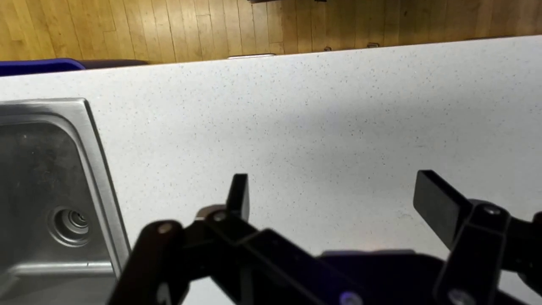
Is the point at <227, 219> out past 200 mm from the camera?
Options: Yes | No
No

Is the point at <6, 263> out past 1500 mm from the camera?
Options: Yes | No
No

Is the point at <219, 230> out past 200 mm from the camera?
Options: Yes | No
No

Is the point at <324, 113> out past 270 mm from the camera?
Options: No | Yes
Yes

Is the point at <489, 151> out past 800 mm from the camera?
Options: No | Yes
No

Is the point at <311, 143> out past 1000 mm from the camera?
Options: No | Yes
No

